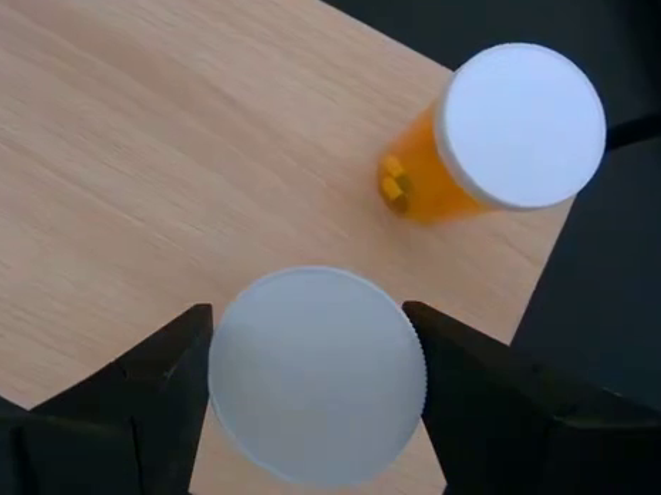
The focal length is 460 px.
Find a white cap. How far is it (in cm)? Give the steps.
Position in the image: (519, 117)
Edges: (435, 127), (604, 127)
Size in pixels = 604 − 435 = 169 px
Actual size ≈ 4.3 cm
Depth = focal length × actual size / size in pixels = 460 × 4.3 / 169 = 11.7 cm
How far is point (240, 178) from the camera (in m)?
0.178
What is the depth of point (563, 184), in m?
0.115
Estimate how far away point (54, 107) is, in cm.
17.7
